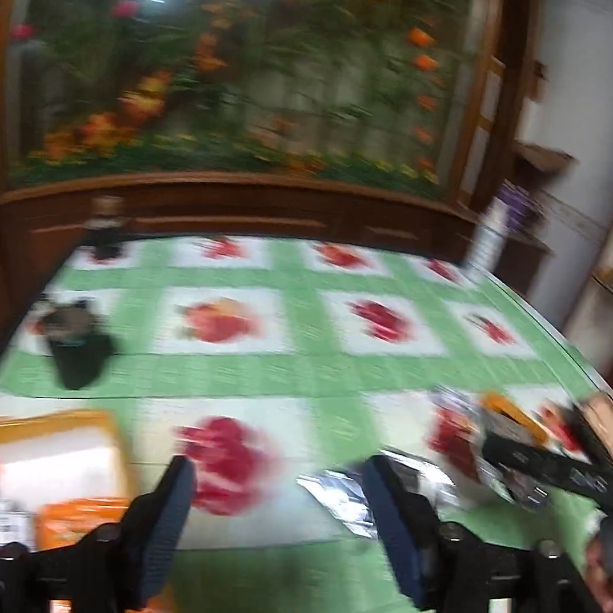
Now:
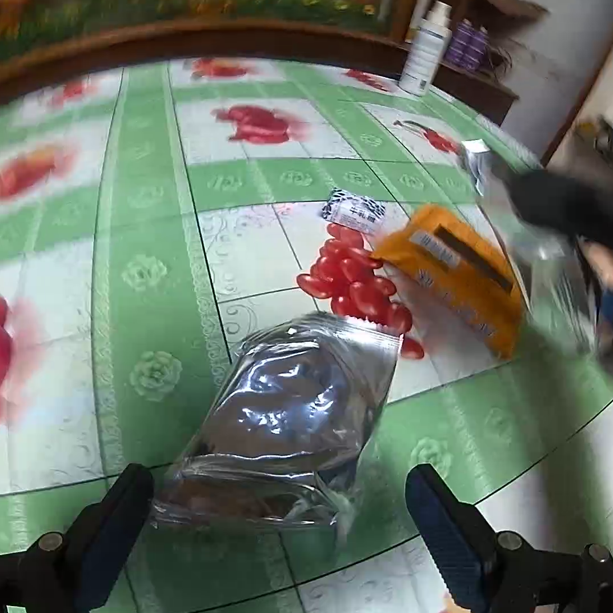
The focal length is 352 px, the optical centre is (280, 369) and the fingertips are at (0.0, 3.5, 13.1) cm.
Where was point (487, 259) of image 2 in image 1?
[525, 428]
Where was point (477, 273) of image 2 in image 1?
[521, 438]
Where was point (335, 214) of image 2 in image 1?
[441, 401]
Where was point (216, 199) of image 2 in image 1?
[372, 383]
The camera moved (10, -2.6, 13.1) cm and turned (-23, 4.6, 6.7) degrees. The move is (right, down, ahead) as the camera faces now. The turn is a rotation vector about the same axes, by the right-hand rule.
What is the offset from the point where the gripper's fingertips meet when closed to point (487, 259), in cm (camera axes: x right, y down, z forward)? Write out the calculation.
Match in image 1: (525, 428)
Lens distortion: too large to triangulate
Depth by eye ≈ 18.4 cm
Right of the camera ≈ 12.9 cm
Down from the camera ≈ -6.9 cm
From the fingertips = (right, down, depth) - fingertips = (12.9, -6.9, 18.4) - (0.0, 3.5, 13.1) = (12.9, -10.4, 5.3) cm
If I closed now, would that point be between the fingertips? no
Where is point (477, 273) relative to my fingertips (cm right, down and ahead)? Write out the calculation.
Match in image 1: (521, 438)
Lens distortion: too large to triangulate
Depth by eye ≈ 17.7 cm
Right of the camera ≈ 11.5 cm
Down from the camera ≈ -5.7 cm
From the fingertips = (right, down, depth) - fingertips = (11.5, -5.7, 17.7) - (0.0, 3.5, 13.1) = (11.5, -9.2, 4.6) cm
If I closed now, would that point be between the fingertips? no
